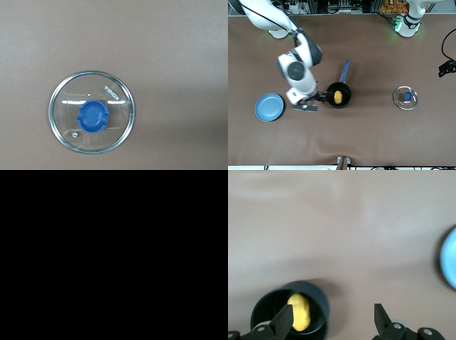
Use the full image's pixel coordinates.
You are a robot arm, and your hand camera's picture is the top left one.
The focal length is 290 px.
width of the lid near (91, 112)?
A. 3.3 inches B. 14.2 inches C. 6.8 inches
C
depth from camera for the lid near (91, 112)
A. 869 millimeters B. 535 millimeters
B
